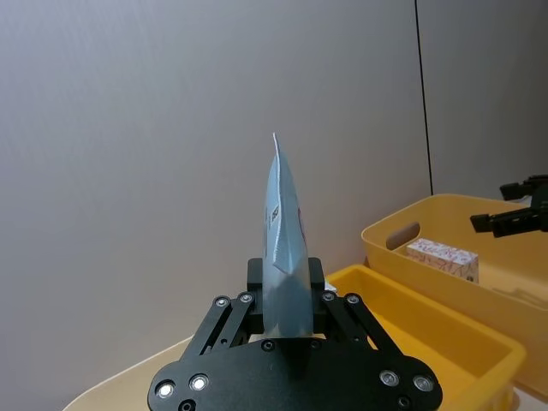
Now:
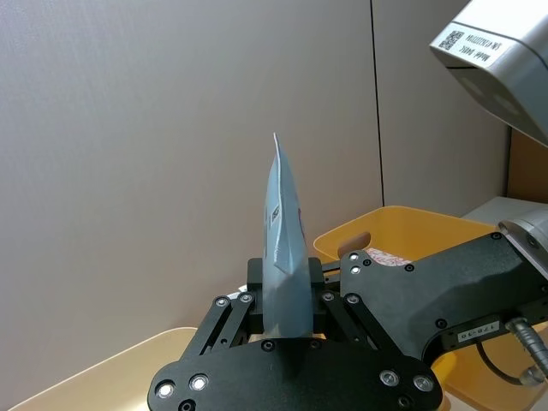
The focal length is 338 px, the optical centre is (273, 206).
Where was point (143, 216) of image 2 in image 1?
[196, 210]
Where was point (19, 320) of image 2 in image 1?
[89, 310]
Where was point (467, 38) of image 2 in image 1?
moved
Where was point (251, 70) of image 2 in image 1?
[295, 62]
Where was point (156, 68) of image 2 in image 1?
[204, 65]
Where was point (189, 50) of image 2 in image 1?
[235, 45]
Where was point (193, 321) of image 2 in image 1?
hidden
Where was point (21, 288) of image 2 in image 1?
[90, 281]
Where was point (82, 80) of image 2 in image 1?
[137, 81]
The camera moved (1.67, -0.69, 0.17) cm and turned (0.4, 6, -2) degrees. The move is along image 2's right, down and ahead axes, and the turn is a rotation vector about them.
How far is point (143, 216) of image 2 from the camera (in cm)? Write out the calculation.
Same point in image 1: (196, 210)
Lens distortion: small
Without the rotation = (196, 210) rotated by (-0.4, -6, 2) degrees = (158, 209)
Shift in x = 158 − 143 = 15 px
Pixels from centre = 158 − 273 = -115 px
Depth = (focal length × move right − pixels from centre × move ahead) / shift = (338 × 1.67 − (-115) × 0.17) / 15 = (564.46 − (-19.55)) / 15 = 584.01 / 15 = 38.9 cm
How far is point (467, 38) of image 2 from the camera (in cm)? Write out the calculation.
Same point in image 1: it moved, so can't triangulate
Estimated depth ≈ 10.4 cm
